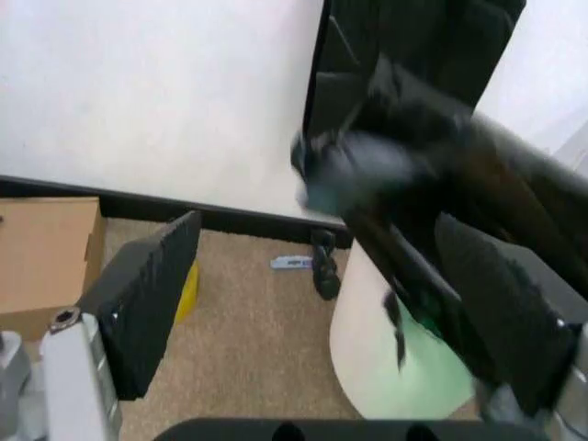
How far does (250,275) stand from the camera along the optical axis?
57.1 cm

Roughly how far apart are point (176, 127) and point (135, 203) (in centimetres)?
14.9

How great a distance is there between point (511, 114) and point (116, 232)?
2.481 ft

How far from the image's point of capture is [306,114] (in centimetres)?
49.3

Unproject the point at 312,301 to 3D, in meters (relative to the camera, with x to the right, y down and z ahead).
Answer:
(0.038, 0.114, 0.574)

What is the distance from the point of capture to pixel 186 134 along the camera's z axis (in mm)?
493

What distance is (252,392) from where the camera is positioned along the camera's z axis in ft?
1.484

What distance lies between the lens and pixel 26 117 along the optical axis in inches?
17.83

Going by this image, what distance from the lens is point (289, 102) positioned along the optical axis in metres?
0.485

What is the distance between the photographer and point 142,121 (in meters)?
0.475

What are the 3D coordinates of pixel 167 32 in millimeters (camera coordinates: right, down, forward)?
(-177, -201, 416)

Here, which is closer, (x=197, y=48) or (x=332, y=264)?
(x=197, y=48)

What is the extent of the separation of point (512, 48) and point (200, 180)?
1.844 ft

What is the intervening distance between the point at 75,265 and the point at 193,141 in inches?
9.00

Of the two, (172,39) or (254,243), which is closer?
(172,39)

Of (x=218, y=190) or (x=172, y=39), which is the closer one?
(x=172, y=39)

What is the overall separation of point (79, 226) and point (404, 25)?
0.566 m

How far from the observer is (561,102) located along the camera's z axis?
548mm

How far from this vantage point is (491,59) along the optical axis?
47.5 cm

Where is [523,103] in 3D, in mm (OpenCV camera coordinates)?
(421, -164, 541)

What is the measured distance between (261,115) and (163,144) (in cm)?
16.8
